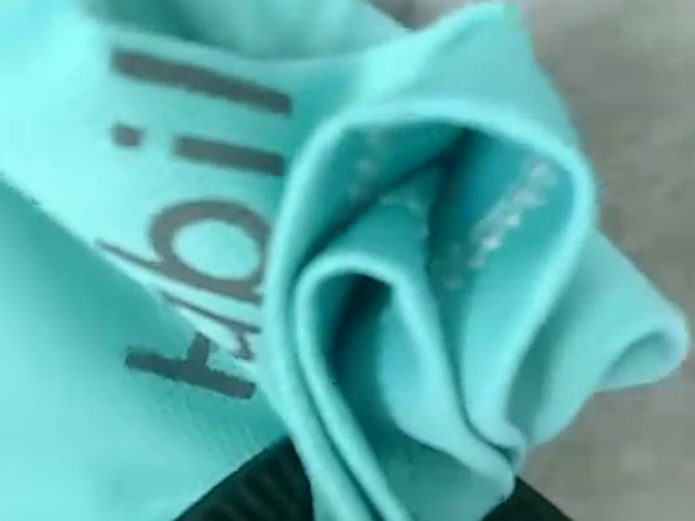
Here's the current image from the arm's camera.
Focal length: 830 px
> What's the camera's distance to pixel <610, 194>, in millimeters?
About 127 millimeters.
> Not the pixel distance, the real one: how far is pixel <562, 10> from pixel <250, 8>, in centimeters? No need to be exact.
Best guess: 4 centimeters.
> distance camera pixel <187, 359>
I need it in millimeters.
Pixel <187, 359> sits about 131 millimeters away.
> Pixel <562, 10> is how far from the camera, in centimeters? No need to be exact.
It's about 12 centimeters away.
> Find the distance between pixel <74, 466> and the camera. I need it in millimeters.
Maybe 139 millimeters.
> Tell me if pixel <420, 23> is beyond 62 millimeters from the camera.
Yes.
